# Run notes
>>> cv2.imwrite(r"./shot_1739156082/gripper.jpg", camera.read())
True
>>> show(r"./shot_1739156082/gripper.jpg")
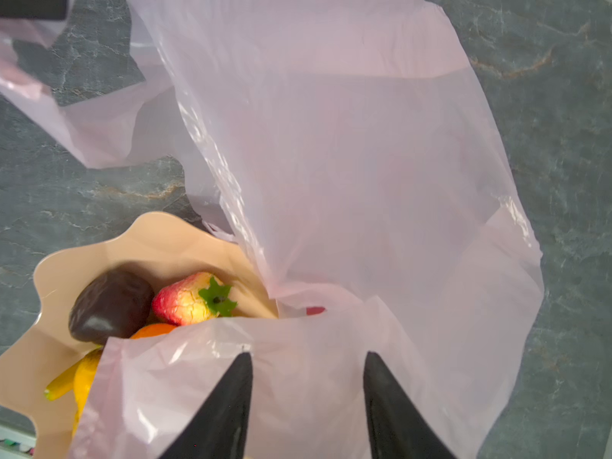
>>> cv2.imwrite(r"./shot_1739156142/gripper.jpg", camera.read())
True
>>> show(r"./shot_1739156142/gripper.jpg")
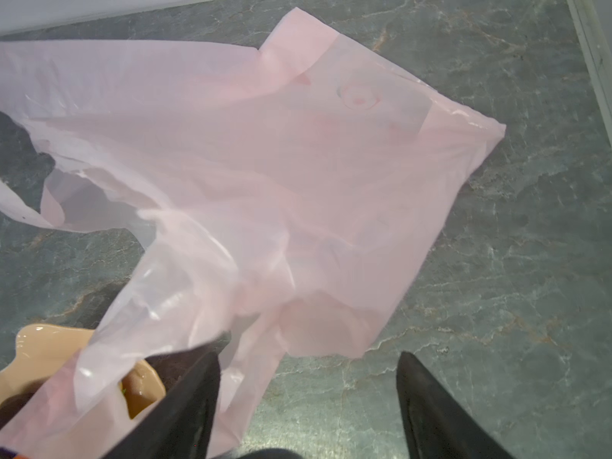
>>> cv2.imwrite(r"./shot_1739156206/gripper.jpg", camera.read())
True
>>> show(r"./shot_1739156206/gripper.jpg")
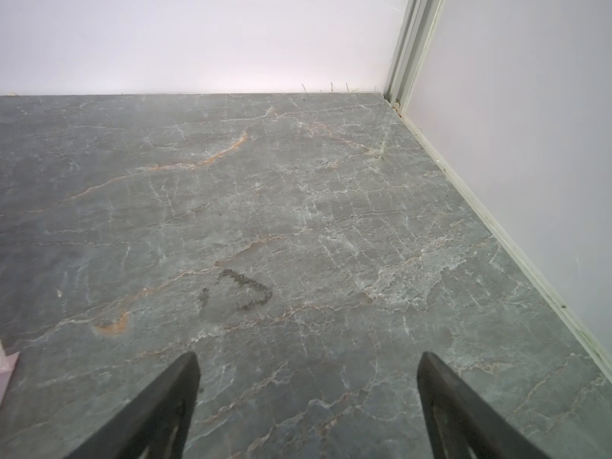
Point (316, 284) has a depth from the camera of 19.1 cm.
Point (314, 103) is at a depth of 36.8 cm.
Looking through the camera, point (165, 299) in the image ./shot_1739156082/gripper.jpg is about 22.7 cm away.
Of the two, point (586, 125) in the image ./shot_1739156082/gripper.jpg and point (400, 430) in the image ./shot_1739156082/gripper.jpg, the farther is point (586, 125) in the image ./shot_1739156082/gripper.jpg.
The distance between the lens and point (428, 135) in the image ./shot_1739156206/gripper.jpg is 35.6 cm.
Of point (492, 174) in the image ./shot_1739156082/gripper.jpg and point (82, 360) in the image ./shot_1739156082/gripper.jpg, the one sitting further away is point (492, 174) in the image ./shot_1739156082/gripper.jpg.
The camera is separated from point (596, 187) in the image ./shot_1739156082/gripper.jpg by 33.4 cm.
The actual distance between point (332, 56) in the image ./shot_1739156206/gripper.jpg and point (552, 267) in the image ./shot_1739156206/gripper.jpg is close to 35.0 cm.
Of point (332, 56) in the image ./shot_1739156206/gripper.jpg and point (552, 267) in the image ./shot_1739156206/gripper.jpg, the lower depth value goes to point (552, 267) in the image ./shot_1739156206/gripper.jpg.
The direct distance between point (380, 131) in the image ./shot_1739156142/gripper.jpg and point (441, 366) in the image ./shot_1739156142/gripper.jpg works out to 23.3 cm.
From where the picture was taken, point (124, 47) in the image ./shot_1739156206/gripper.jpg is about 31.7 cm away.
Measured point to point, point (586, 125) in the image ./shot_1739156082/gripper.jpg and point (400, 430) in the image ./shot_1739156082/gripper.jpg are 47.1 cm apart.
